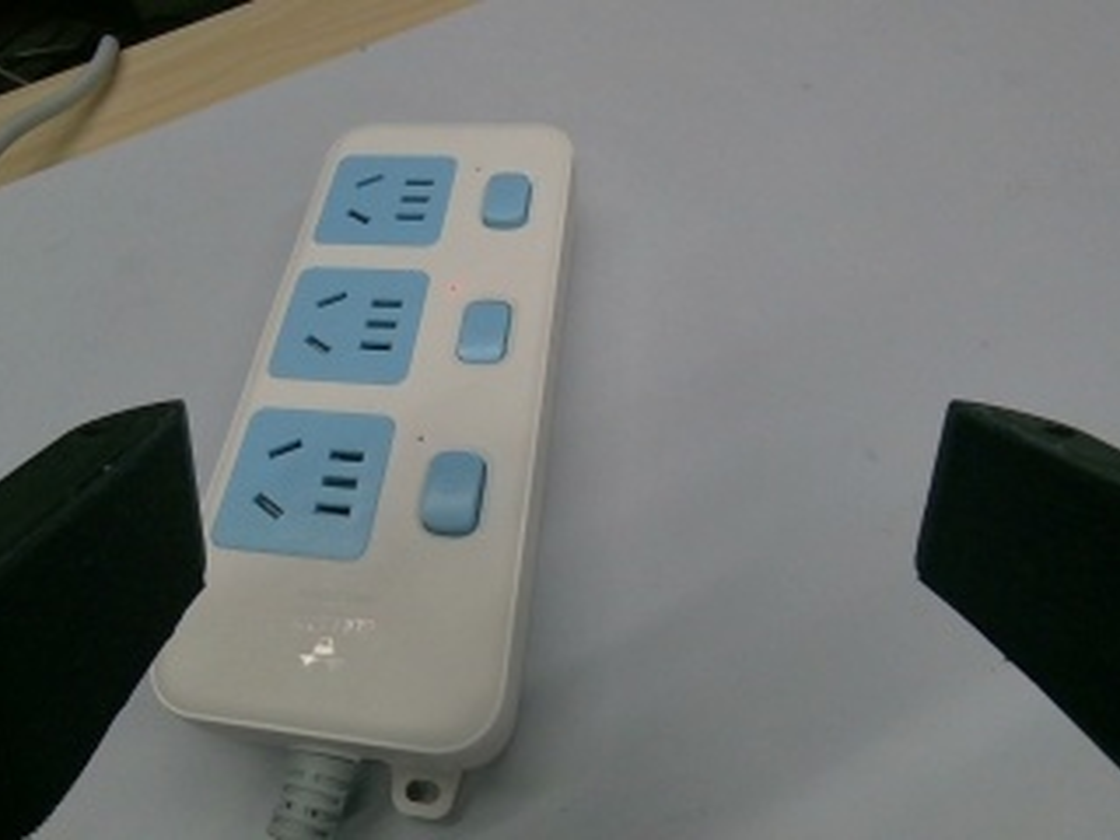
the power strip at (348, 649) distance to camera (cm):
14
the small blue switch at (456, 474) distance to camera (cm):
16
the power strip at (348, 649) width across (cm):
7
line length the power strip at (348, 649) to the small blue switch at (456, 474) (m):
0.04
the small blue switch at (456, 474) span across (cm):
1
